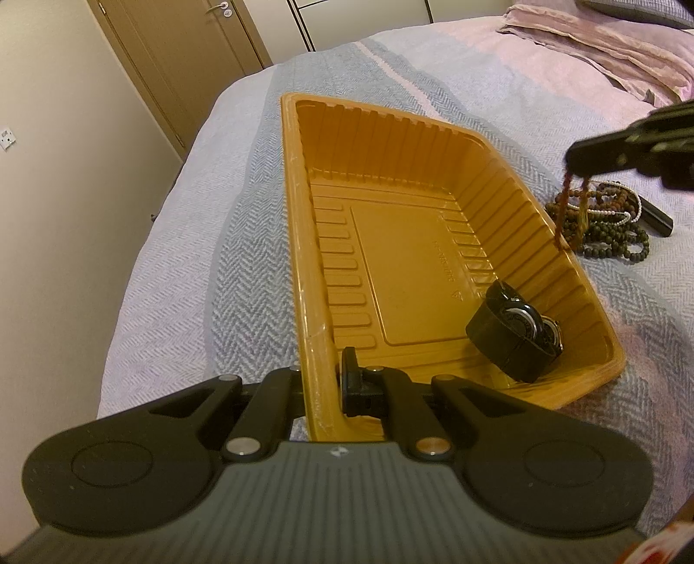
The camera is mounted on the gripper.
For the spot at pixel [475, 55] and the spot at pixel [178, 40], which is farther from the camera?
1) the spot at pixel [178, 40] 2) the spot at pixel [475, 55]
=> 1
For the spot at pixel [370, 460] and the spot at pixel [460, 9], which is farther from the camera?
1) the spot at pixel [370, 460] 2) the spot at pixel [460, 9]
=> 2
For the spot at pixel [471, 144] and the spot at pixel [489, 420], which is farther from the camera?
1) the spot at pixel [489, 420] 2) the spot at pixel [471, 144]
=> 2
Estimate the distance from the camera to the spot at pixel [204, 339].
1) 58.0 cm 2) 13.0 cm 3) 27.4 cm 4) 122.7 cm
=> 3
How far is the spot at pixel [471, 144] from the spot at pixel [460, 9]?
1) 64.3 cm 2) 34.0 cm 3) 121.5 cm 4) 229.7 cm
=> 4
